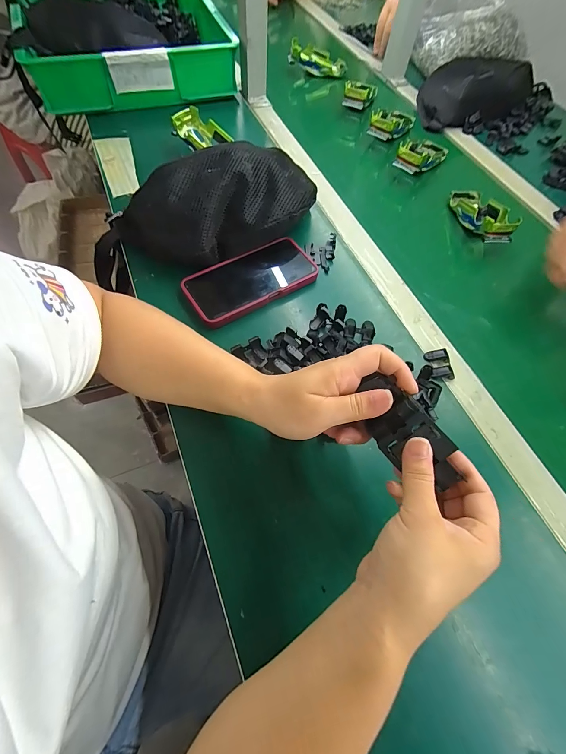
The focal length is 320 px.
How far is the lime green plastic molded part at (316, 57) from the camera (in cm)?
71.8
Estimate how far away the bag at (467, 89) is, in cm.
64.7
